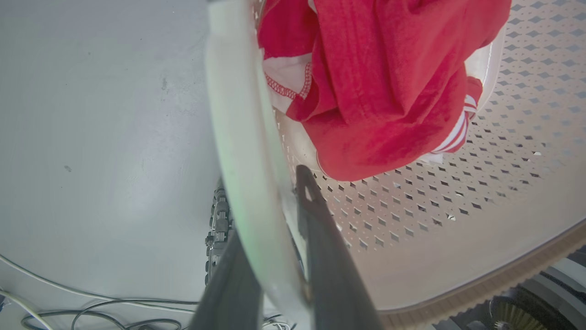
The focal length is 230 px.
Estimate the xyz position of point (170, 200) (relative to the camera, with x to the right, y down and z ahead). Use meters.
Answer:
(-0.232, 0.080, 0.422)

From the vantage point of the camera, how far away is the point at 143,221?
43.2cm

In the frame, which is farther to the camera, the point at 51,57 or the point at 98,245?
the point at 98,245

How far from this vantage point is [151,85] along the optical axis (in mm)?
391

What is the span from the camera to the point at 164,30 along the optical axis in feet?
1.203

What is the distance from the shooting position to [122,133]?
16.10 inches

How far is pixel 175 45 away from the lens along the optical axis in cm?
37.7

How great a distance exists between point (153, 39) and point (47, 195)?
14.27 inches

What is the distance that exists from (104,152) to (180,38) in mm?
257

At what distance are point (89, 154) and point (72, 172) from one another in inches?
2.01

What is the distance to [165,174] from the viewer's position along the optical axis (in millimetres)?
432

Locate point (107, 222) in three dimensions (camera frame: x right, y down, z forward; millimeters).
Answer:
(-367, 127, 432)

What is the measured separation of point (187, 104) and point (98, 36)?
170 mm

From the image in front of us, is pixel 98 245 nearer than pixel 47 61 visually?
No

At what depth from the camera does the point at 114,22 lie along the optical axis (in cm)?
34.7

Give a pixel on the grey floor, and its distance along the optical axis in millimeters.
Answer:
[100,114], 392 millimeters

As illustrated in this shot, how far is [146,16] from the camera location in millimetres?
354
